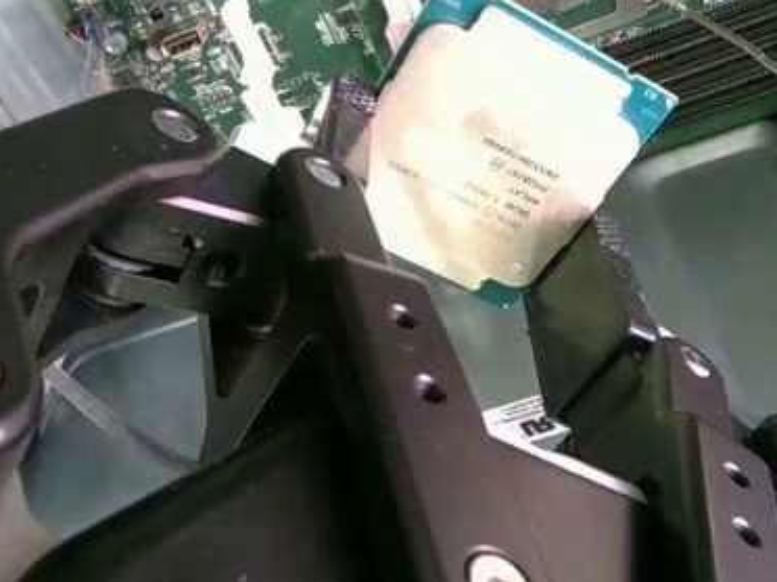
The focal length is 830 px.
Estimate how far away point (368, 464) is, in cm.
7.2
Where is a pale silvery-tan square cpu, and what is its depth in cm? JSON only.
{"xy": [506, 136], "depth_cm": 14.1}
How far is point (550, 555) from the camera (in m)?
0.077
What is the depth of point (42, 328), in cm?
8.9
